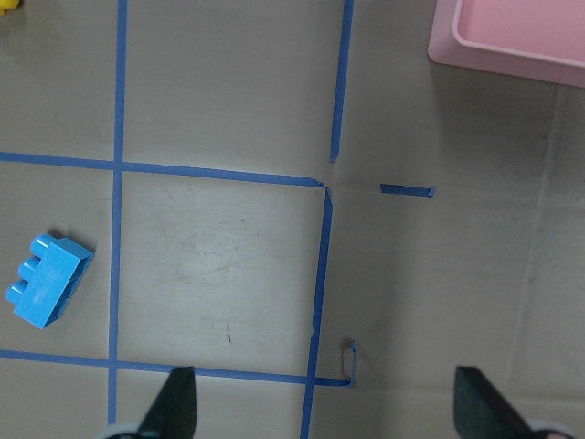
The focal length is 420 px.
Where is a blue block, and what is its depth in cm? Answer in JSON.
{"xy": [51, 274], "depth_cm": 46.7}
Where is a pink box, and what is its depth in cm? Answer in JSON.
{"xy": [526, 38], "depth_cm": 45.0}
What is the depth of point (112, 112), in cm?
46.8
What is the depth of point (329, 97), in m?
0.464
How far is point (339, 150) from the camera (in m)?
0.472
